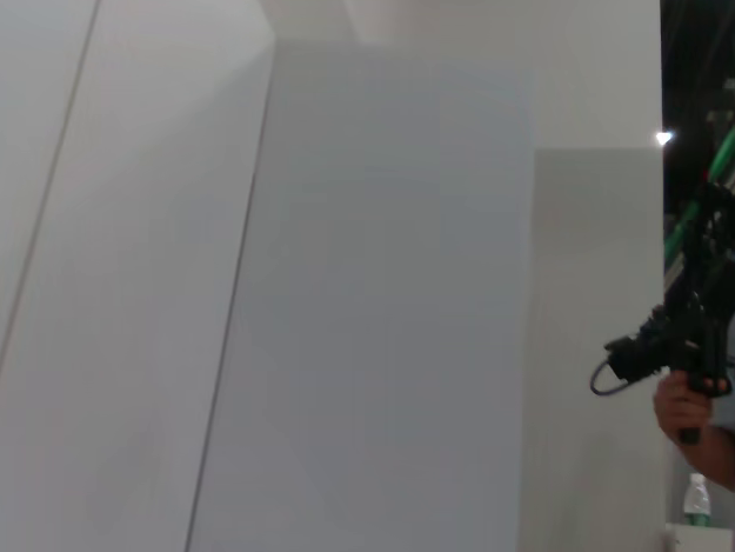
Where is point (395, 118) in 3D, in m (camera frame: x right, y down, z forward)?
(0.038, -0.216, 0.981)

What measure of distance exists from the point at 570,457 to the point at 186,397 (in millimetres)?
1260

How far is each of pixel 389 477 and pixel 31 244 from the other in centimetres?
49.0

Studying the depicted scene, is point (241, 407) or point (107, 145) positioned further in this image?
point (241, 407)

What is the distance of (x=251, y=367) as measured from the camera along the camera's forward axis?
34.92 inches

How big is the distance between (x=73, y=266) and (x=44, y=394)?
106 mm

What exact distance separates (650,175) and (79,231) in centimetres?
170.8

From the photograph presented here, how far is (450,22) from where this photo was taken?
2.15 meters

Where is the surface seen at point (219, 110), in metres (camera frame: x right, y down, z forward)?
(-0.177, -0.199, 0.858)

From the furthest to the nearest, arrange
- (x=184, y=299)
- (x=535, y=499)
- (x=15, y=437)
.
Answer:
1. (x=535, y=499)
2. (x=184, y=299)
3. (x=15, y=437)

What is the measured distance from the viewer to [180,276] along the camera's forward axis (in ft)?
2.57

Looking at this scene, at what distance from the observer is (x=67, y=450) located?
602 mm

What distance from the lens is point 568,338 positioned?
1867 millimetres

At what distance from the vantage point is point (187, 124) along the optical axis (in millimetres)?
787

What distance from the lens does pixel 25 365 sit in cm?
54.3

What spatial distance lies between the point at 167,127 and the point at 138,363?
0.804ft

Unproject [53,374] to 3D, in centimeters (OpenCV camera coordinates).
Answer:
(-25.3, 8.0, 57.8)

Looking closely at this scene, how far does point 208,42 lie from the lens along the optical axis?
829 mm

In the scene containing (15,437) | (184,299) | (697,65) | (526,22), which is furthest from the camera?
(697,65)

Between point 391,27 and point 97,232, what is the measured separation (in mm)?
1713

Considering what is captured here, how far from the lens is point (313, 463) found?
2.799 ft

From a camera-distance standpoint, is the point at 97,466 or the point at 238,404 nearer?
the point at 97,466

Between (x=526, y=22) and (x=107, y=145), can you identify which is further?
(x=526, y=22)
